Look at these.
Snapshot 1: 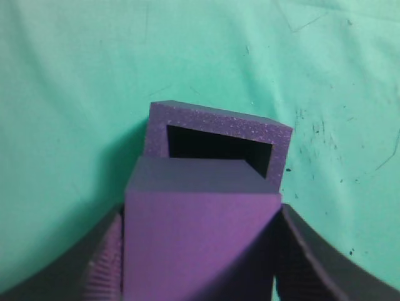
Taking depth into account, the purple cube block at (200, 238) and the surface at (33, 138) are 8.3 inches apart.
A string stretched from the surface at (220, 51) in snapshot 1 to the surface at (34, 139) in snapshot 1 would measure 6.7 inches.
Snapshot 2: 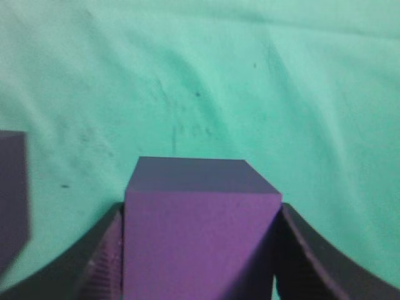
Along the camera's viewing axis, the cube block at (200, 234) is 4.1 inches out.
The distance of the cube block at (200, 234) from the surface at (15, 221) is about 6.1 inches.
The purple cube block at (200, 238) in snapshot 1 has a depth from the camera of 4.3 inches.
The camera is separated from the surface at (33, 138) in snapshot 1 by 10.3 inches.
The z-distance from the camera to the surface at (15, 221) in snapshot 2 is 7.9 inches.
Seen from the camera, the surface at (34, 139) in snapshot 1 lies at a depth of 10.3 inches.
